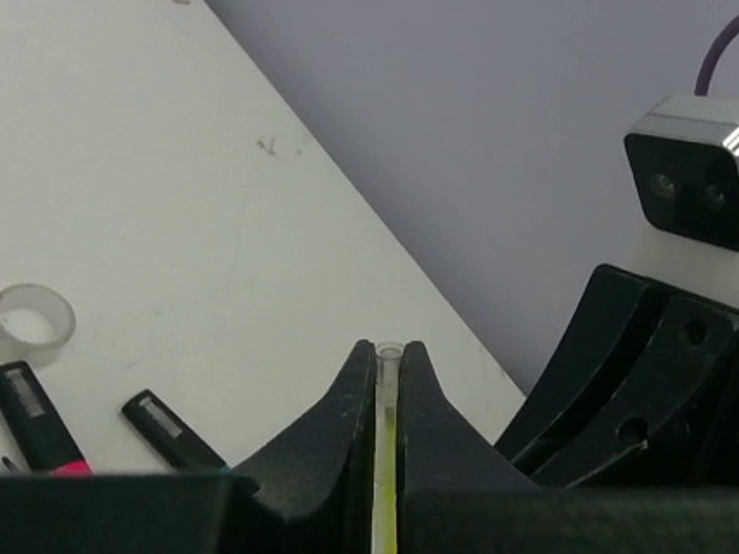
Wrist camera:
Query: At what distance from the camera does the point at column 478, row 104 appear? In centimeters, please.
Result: 76.5 centimeters
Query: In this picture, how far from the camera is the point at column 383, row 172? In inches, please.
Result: 33.2 inches
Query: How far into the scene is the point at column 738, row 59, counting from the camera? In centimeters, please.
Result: 62.3 centimeters
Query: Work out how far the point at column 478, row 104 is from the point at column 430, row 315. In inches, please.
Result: 9.7 inches
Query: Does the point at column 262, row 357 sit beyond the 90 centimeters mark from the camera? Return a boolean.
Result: false
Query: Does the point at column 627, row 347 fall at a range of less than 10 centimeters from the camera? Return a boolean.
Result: false
